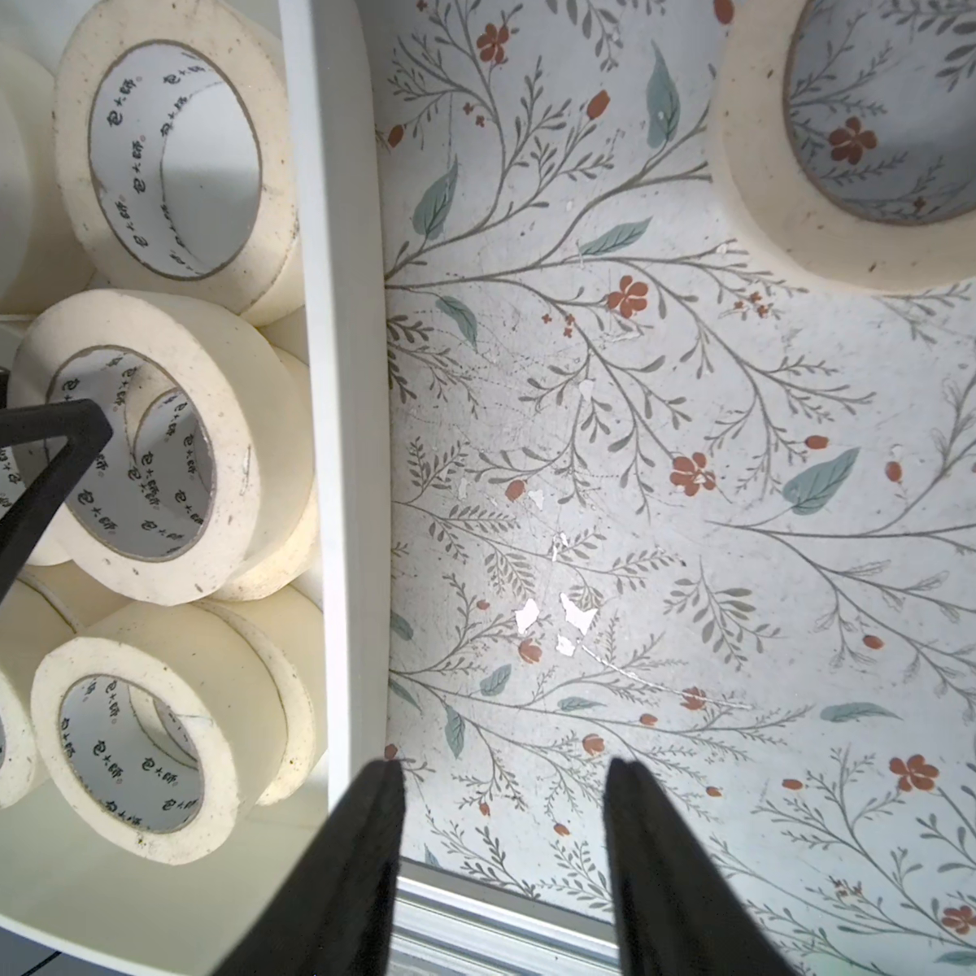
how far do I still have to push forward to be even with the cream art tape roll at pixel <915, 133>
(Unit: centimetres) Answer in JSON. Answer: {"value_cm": 16.2}
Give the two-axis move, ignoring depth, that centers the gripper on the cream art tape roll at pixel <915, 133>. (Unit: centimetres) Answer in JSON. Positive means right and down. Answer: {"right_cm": 14.1, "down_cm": -10.4}
